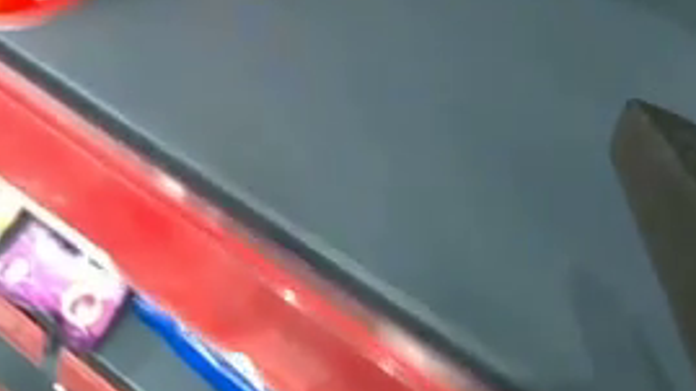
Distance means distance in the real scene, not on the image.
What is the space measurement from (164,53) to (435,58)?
0.279 feet

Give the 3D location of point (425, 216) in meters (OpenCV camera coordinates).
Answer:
(0.020, 0.006, 0.241)

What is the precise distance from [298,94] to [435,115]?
4.1cm

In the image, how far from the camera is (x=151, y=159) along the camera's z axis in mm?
243

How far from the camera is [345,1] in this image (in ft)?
0.922

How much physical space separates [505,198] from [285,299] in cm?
6.8

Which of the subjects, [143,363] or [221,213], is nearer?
[221,213]

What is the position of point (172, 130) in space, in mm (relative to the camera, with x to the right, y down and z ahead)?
(-53, -19, 248)

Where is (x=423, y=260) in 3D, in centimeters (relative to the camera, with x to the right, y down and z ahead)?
(1.9, 1.7, 23.3)

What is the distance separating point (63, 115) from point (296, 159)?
7.2 cm

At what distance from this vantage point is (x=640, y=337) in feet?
0.750

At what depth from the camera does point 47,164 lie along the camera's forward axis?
254 mm

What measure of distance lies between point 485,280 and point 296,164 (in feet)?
0.198

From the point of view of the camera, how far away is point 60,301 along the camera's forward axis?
0.632 m

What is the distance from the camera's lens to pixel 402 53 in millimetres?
271

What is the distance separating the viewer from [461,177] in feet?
0.817

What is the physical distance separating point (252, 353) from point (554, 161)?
10.2 centimetres

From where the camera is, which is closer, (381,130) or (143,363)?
(381,130)

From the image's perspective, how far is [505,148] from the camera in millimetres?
256

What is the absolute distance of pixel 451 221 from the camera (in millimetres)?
241
